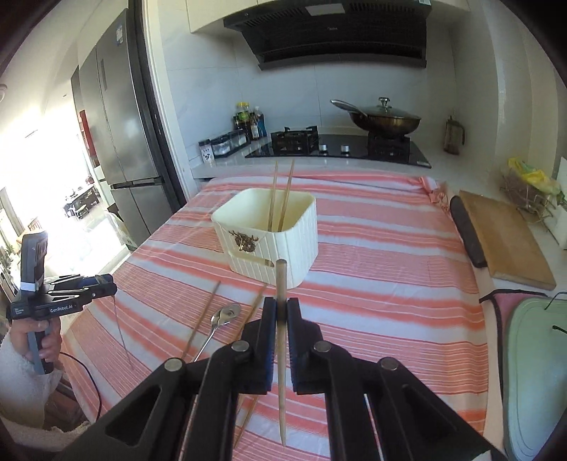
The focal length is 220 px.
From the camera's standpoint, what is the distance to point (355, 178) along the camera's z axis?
62.6cm

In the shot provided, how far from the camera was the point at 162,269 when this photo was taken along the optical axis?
0.468 m

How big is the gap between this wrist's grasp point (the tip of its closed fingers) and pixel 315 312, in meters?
0.221

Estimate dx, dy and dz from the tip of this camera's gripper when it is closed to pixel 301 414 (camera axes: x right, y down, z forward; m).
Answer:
(0.026, 0.175, 0.082)

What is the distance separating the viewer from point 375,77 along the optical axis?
796 mm

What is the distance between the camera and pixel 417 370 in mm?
219

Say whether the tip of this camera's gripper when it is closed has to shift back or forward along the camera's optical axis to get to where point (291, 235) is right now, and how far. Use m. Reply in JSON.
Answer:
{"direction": "forward", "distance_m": 0.183}

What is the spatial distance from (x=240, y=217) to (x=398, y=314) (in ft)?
1.113

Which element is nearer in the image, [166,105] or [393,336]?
[393,336]

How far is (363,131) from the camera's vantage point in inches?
39.80

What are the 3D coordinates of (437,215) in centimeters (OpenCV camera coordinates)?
(42.3, -8.1, 46.8)

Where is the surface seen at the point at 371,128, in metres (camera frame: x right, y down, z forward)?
(0.355, -0.452, 0.705)

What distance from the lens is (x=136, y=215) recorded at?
1300 mm

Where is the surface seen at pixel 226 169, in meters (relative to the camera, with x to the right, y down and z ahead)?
(-0.214, -0.308, 0.828)

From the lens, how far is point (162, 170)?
86.7 cm

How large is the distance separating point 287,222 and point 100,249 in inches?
154.65

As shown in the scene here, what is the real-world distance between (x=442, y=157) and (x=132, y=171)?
160.7 centimetres

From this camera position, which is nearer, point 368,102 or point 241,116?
point 368,102

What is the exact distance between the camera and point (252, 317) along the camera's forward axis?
13.29 inches

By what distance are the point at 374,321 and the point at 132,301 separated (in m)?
0.484

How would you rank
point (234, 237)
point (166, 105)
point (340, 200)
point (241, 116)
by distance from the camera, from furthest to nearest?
point (241, 116), point (166, 105), point (340, 200), point (234, 237)

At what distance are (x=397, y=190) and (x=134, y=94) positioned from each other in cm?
117.2

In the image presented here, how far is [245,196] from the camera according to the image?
1.407ft

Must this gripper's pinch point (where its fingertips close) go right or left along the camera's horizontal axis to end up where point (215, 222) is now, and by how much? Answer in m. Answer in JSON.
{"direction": "left", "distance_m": 0.110}

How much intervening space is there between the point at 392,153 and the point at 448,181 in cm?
27.7

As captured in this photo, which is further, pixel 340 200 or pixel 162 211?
pixel 162 211

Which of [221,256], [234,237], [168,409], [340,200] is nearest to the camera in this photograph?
[168,409]
